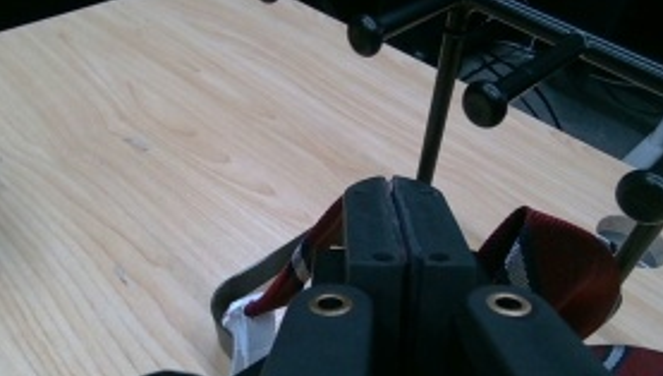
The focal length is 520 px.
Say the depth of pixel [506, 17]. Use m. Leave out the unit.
0.172
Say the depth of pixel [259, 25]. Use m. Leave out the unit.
0.556
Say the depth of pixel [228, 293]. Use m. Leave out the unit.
0.278
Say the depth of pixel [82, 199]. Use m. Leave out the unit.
0.356
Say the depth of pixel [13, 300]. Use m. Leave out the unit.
0.296
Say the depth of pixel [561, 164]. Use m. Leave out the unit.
0.417
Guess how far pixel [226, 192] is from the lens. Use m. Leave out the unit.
0.369
